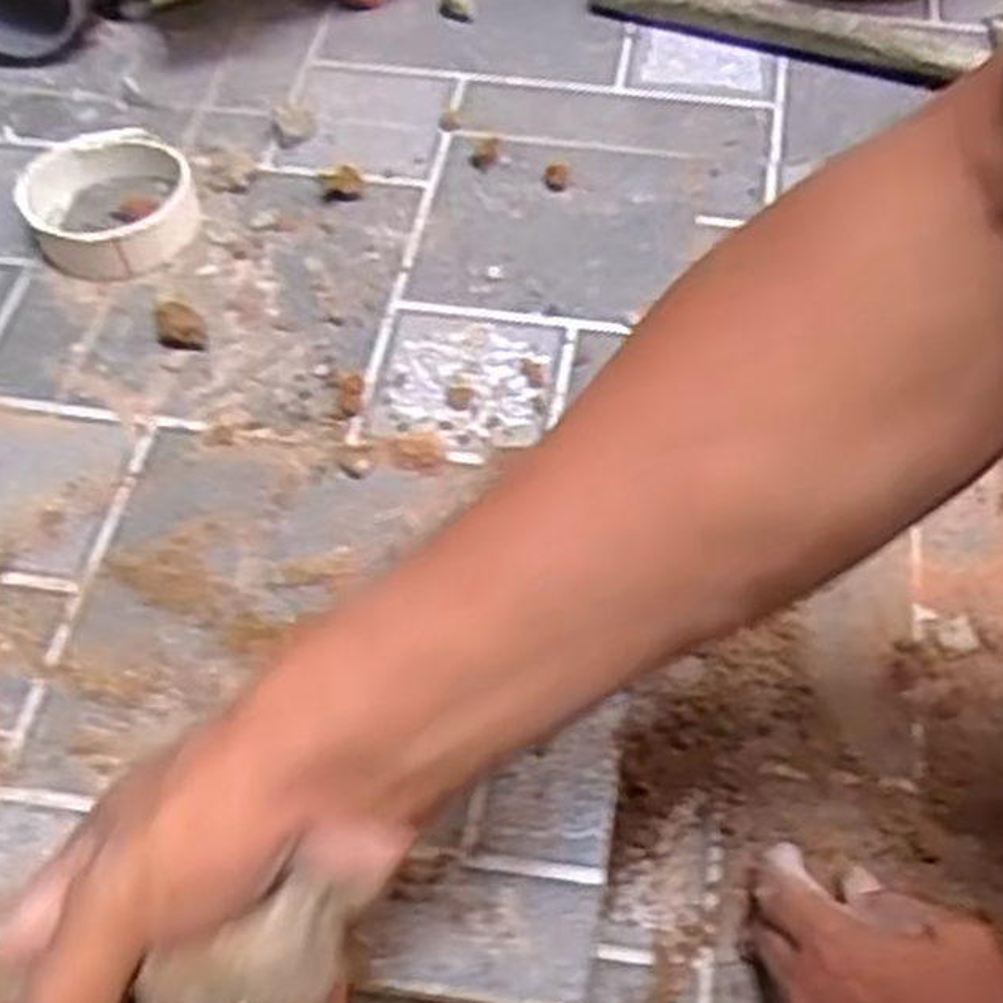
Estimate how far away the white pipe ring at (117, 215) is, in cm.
68.0
